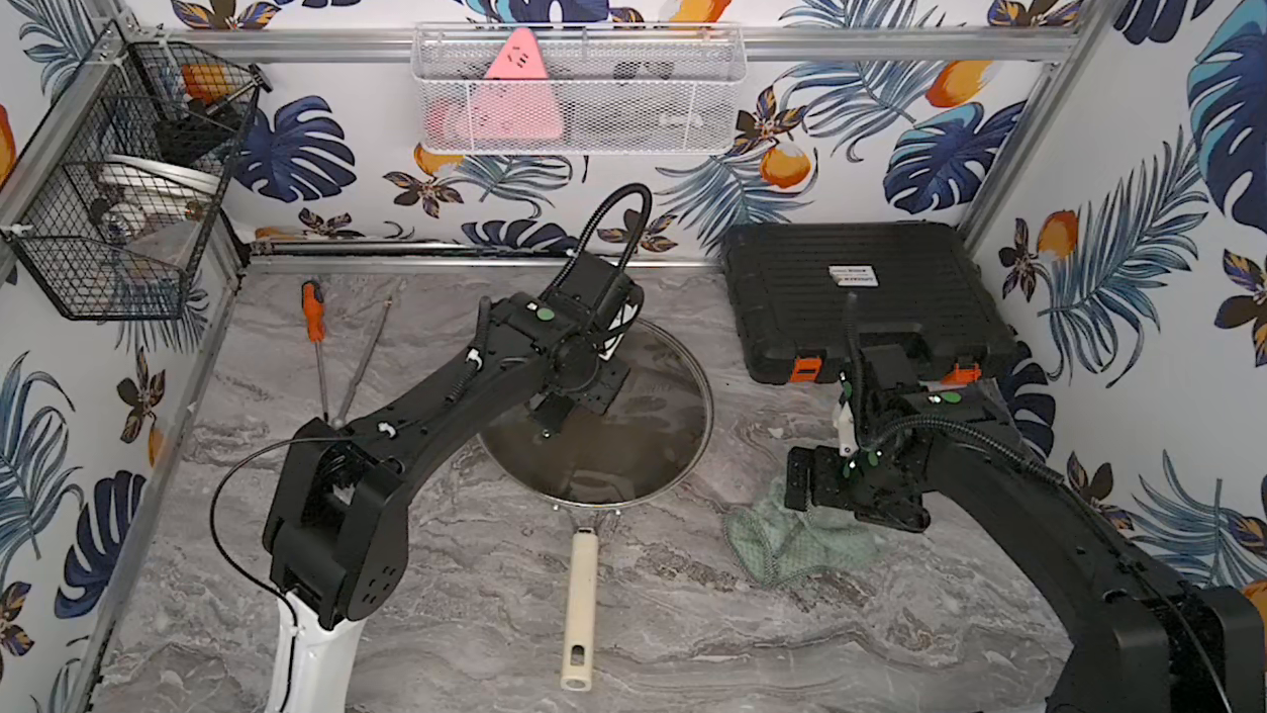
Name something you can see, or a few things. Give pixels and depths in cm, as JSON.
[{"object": "white mesh shelf basket", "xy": [644, 83], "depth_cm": 103.8}, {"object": "black wire basket", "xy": [131, 163], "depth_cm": 80.1}, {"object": "orange handled screwdriver", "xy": [312, 302], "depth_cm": 116.0}, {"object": "pink triangular object", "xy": [516, 100], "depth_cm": 88.1}, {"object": "black tool case", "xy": [878, 300], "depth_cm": 111.4}]
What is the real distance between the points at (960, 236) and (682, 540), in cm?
68.2
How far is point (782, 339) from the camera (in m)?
1.05
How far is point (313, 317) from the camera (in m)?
1.15
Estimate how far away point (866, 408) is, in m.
0.71
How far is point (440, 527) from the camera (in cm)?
95.4
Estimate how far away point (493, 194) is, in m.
1.18
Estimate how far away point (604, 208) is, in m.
0.73
